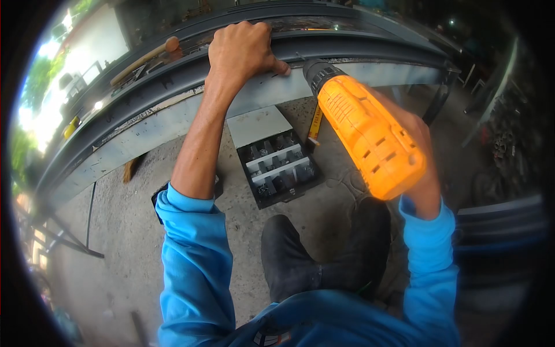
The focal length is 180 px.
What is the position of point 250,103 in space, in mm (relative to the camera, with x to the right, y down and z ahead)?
(-60, -122, 303)

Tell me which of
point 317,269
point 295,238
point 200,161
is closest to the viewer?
point 200,161

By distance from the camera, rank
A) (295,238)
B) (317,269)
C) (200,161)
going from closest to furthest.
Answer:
(200,161) < (317,269) < (295,238)

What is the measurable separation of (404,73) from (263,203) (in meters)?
0.816

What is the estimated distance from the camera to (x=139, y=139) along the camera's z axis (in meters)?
0.251

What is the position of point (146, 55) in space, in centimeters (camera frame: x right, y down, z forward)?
(-46.2, -39.1, 36.5)

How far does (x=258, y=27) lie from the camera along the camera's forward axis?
0.544ft

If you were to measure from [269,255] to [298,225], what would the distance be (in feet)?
1.203

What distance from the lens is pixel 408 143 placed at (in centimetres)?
9.6

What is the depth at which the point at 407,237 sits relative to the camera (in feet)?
0.711

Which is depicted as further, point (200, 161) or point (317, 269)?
point (317, 269)

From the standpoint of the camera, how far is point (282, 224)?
625mm

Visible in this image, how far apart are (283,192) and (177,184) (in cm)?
74.1

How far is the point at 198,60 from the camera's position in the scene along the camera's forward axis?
212mm

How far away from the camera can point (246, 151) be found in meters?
1.071

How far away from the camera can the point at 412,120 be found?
0.126 metres

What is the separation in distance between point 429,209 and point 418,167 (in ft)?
0.324

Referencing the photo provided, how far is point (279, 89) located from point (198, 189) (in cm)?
21.9

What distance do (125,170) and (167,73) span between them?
1.574m

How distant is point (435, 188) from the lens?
0.432ft

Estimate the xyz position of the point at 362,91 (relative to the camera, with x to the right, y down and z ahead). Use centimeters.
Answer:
(6.8, -6.8, 13.0)
